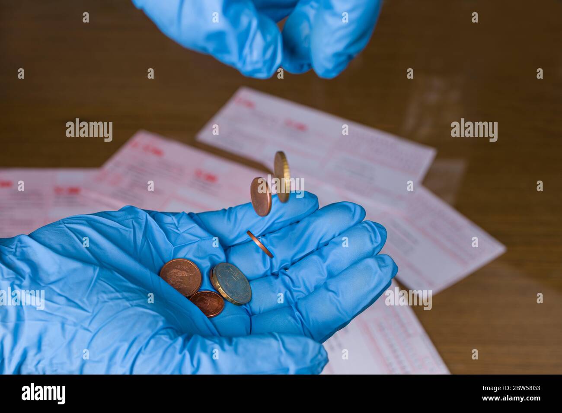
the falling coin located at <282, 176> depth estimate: 38 centimeters.
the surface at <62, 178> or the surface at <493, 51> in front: The surface at <62, 178>.
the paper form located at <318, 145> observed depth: 53 centimeters.
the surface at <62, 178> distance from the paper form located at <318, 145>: 16 centimeters.
